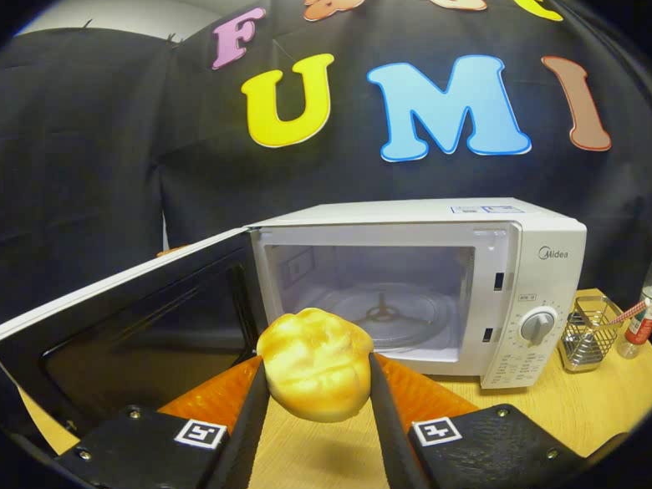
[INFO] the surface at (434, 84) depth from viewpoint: 469 mm
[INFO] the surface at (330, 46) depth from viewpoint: 552 mm
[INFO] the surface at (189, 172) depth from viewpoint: 828 mm
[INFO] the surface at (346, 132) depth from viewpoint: 592 mm
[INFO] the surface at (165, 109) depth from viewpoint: 822 mm
